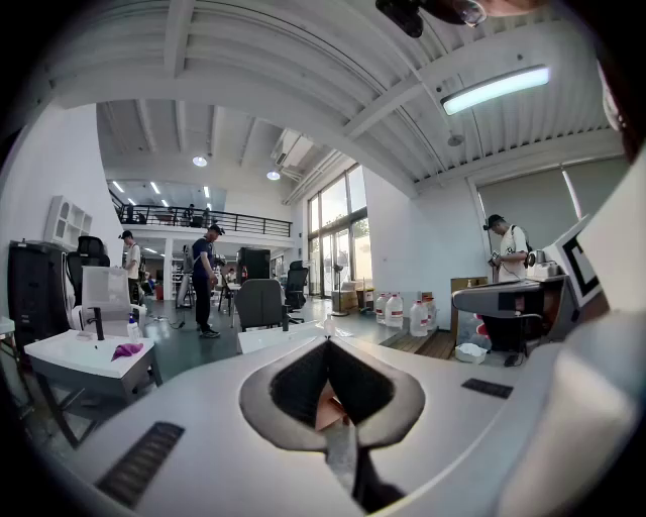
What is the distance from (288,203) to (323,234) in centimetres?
298.5

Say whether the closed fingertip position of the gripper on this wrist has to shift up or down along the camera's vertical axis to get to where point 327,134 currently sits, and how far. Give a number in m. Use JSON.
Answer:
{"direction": "up", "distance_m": 1.411}

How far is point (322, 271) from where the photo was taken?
5.60 metres

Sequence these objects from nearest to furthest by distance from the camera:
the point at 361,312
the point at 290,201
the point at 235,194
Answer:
the point at 361,312 → the point at 235,194 → the point at 290,201

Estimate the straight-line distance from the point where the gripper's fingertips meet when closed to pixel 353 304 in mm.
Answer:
3761

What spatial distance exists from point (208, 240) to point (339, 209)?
13.448ft

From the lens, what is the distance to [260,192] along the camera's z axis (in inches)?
256.05

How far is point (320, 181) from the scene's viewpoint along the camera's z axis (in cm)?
547.1

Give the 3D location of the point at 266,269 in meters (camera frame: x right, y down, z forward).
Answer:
(-0.768, 0.126, 1.961)

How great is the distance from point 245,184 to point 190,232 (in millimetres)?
3194

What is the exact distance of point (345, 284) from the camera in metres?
3.92

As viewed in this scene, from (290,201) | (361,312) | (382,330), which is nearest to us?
(382,330)

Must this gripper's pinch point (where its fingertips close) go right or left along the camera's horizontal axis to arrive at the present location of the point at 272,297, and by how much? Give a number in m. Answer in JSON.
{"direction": "left", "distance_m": 0.469}

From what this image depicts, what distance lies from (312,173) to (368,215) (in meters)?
3.04

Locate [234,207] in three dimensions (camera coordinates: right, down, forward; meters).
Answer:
(-3.922, -2.280, 5.923)

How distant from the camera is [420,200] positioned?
264.7 centimetres

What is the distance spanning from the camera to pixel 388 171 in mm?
1987

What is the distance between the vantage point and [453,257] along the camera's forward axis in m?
2.17

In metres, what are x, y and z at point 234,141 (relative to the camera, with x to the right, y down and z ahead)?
(-3.500, -4.595, 4.564)

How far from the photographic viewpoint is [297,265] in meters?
2.73

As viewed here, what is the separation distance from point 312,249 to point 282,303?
4.93m

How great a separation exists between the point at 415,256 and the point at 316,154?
5.16 meters

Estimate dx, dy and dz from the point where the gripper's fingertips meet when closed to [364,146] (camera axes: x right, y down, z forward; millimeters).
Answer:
(501, -1484, 1537)

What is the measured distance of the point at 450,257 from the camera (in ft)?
7.26

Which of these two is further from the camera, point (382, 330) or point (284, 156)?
point (284, 156)

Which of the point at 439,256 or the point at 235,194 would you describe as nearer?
the point at 439,256

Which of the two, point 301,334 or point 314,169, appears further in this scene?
point 314,169
